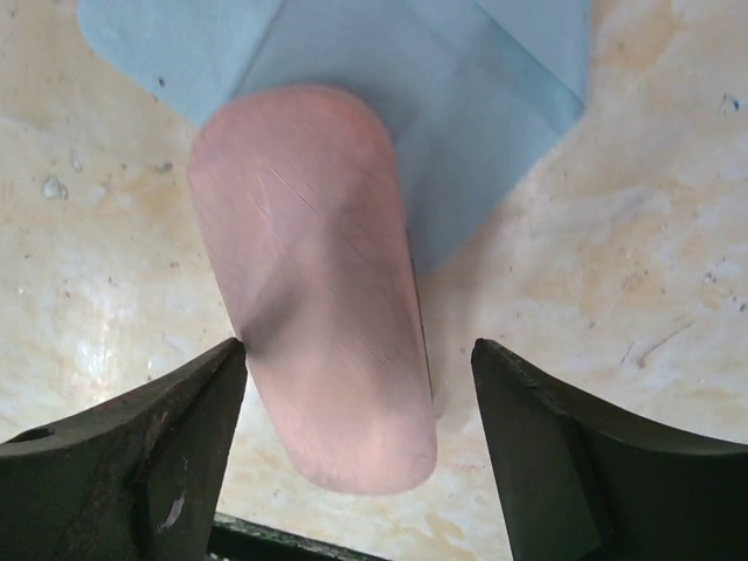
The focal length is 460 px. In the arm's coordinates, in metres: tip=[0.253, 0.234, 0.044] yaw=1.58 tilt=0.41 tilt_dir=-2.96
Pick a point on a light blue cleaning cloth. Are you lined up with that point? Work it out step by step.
Light blue cleaning cloth: pixel (473, 82)
Going straight down, the gripper lands at: (362, 346)
Offset right in the image ≈ 0.031 m
Offset up in the image ≈ 0.079 m
Image right, in the arm's axes = (cos(yaw), sin(yaw)) = (cos(1.58), sin(1.58)) = (-0.009, 1.000)
Image up, in the arm's axes = (-sin(yaw), cos(yaw)) = (-1.000, -0.009)
Move = offset right * image right + offset up * image up = 0.031 * (-0.009, 1.000) + 0.079 * (-1.000, -0.009) = (-0.079, 0.030) m
Goal = tip + move = (0.253, 0.234) + (-0.079, 0.030) = (0.174, 0.264) m
Length of the move = sqrt((-0.079)^2 + 0.030^2) = 0.085 m
Lined up (within 0.02 m)? 0.085 >= 0.02, so no
